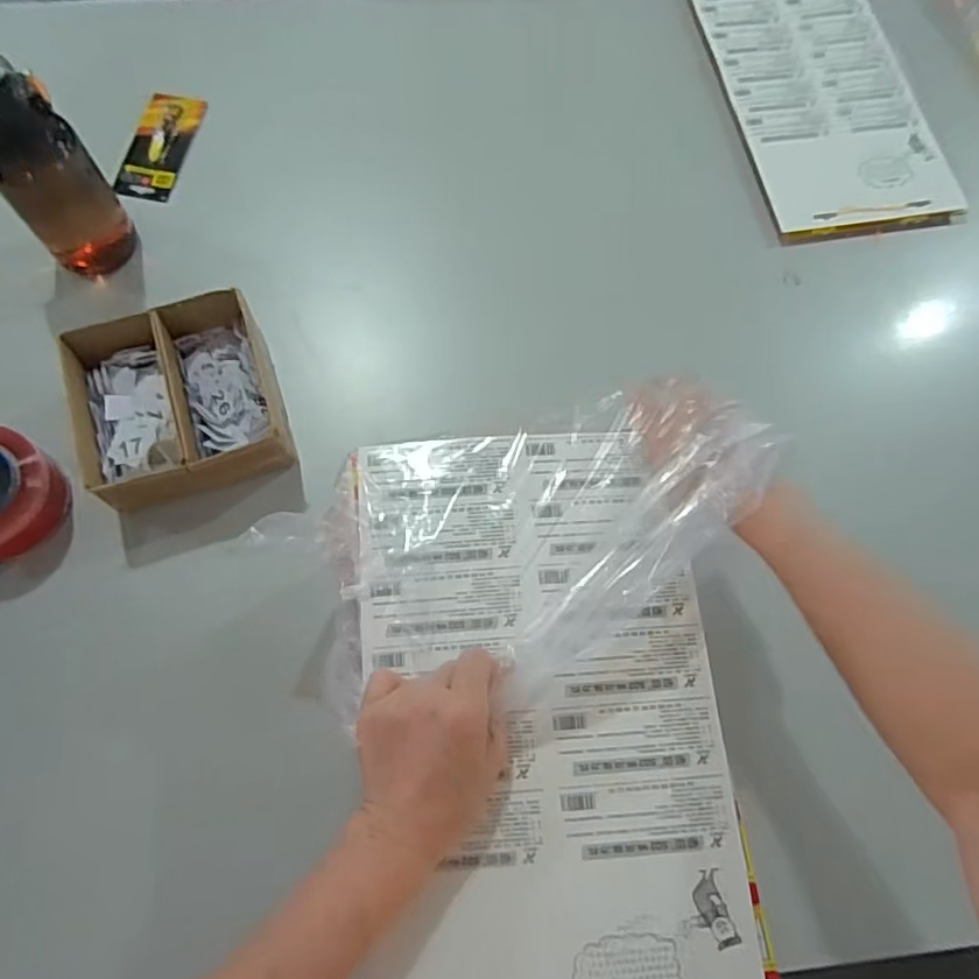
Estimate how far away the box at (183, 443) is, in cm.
65.5
